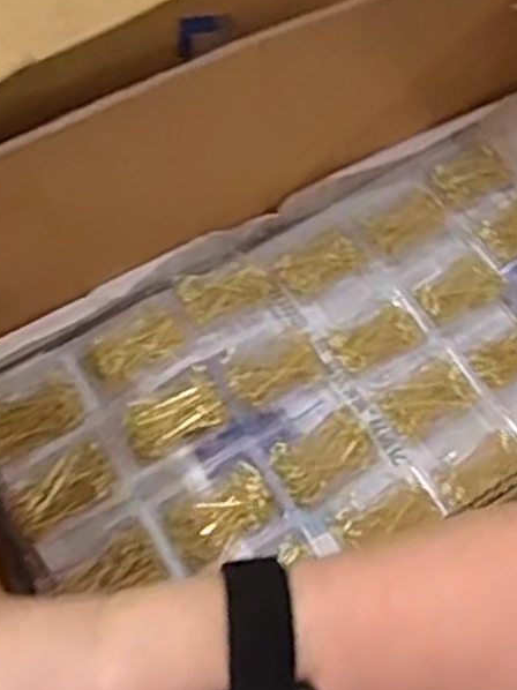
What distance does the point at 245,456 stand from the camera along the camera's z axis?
2.169 feet

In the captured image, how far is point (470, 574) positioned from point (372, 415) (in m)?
0.382

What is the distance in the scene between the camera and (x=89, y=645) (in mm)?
282

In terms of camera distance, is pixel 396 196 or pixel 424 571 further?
pixel 396 196

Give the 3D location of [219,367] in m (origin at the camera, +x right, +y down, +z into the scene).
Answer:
(-0.029, 0.016, 0.702)

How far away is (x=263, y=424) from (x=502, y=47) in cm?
37.4

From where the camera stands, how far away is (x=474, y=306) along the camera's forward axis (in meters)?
0.721

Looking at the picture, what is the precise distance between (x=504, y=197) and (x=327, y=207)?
0.545ft

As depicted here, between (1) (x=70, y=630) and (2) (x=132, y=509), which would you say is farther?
(2) (x=132, y=509)

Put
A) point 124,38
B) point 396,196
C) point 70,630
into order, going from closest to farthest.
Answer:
point 70,630 → point 124,38 → point 396,196

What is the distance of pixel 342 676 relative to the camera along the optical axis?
294mm

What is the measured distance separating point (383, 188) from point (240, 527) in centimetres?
31.9

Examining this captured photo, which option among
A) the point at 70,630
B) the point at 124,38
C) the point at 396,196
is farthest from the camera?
the point at 396,196

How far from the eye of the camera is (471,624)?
0.297 meters

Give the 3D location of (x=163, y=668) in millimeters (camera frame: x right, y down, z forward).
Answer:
(-27, 96, 282)

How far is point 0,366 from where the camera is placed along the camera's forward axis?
0.699m

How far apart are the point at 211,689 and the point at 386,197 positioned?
0.545m

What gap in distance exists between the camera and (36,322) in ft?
2.317

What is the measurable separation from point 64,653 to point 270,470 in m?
0.379

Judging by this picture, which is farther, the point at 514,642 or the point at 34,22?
the point at 34,22

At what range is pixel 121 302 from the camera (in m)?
0.739

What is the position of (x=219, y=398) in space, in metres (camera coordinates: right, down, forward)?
(-0.027, 0.038, 0.667)

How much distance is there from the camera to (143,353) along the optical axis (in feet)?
2.346
